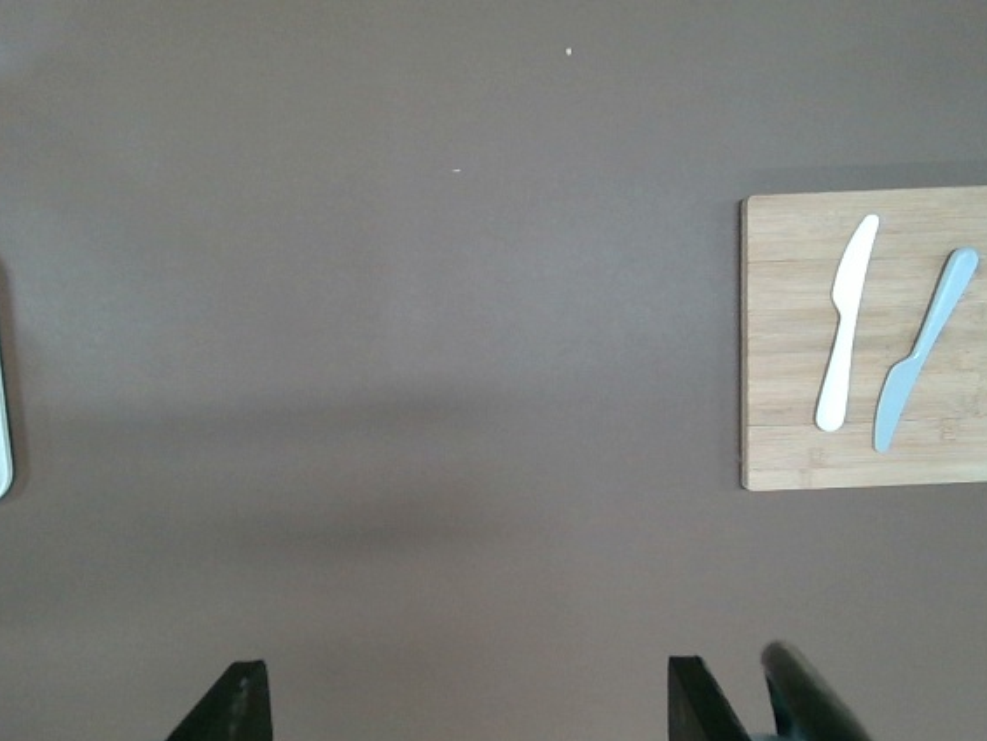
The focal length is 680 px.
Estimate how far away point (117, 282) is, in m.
0.551
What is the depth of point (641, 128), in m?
0.536
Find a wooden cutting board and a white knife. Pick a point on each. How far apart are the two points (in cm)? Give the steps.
Wooden cutting board: pixel (975, 423), depth ≈ 55.5 cm
White knife: pixel (848, 287), depth ≈ 54.0 cm
Gap in the image plane ≈ 15.8 cm
Depth gap = 55.5 − 54.0 = 1.5 cm
Total distance = √(gap in the image plane² + depth gap²) = √(15.8² + 1.5²) = 15.9 cm
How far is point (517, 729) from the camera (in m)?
0.601
